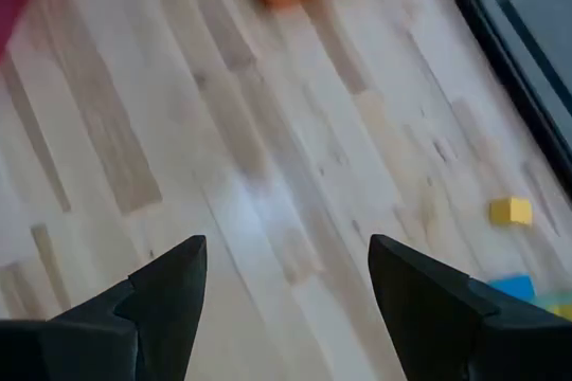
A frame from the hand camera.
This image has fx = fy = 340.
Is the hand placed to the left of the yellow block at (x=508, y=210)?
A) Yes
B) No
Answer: A
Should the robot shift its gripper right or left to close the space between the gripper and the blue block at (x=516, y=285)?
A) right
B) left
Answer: A
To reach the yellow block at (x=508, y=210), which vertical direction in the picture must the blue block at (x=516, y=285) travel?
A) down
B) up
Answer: B
